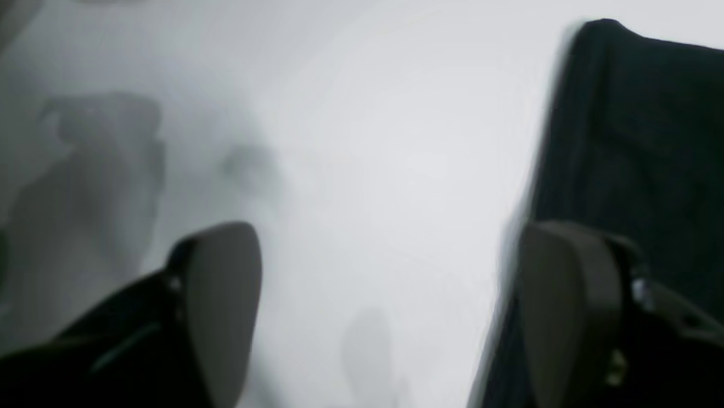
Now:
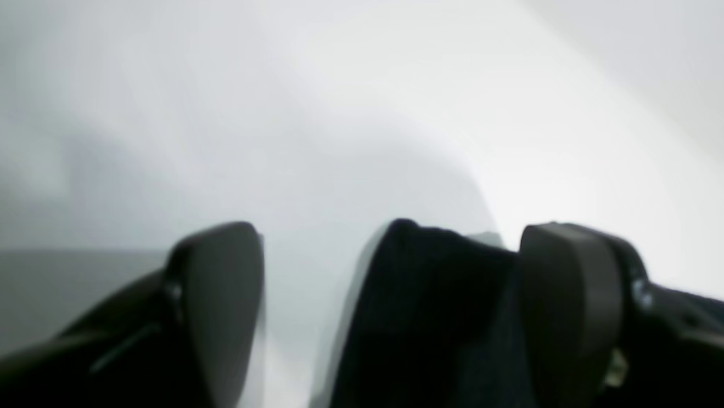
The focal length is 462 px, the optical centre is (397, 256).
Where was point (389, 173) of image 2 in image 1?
[606, 9]
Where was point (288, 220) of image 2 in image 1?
[554, 31]
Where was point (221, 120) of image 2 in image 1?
out of view
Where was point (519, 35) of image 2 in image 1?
out of view
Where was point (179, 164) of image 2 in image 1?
[504, 10]
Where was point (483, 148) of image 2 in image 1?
out of view
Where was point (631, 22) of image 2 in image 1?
out of view
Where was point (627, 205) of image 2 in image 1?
out of view
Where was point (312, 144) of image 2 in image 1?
out of view
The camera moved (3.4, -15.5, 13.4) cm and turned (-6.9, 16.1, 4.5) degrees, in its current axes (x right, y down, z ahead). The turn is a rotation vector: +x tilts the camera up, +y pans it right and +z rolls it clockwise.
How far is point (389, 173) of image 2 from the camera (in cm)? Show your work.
Match in image 1: (606, 9)
Lens distortion: small
Without the rotation = (606, 9) rotated by (6.9, -16.1, -4.5) degrees = (452, -55)
Parallax in y = -55 − 173 = -228 px
Pixels from centre = -55 − 256 = -311 px
Depth = (focal length × move down − pixels from centre × move ahead) / parallax = (462 × (-15.5) − (-311) × 13.4) / (-228) = (-7161 − (-4167.4)) / (-228) = -2993.6 / (-228) = 13.1 cm
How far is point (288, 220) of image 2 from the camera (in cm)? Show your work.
Match in image 1: (554, 31)
Lens distortion: small
Without the rotation = (554, 31) rotated by (6.9, -16.1, -4.5) degrees = (404, -36)
Parallax in y = -36 − 220 = -256 px
Pixels from centre = -36 − 256 = -292 px
Depth = (focal length × move down − pixels from centre × move ahead) / parallax = (462 × (-15.5) − (-292) × 13.4) / (-256) = (-7161 − (-3912.8)) / (-256) = -3248.2 / (-256) = 12.7 cm
